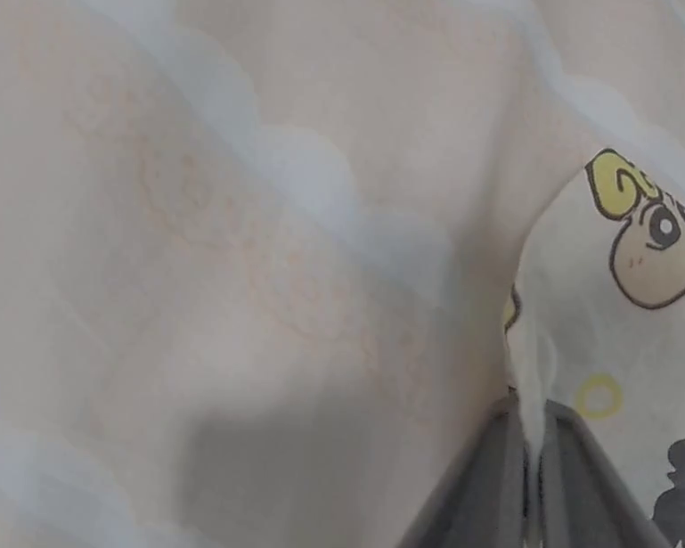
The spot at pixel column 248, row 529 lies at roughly 8.7 cm from the camera.
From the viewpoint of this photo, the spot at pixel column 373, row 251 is 9.7 cm away.
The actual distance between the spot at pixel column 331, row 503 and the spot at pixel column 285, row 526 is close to 0.9 cm.
